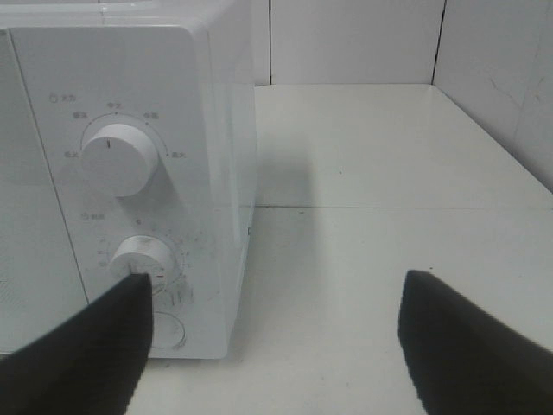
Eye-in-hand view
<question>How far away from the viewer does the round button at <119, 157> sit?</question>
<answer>I'd estimate 9.1in.</answer>
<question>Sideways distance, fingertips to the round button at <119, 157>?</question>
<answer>About 3.2in to the left.</answer>
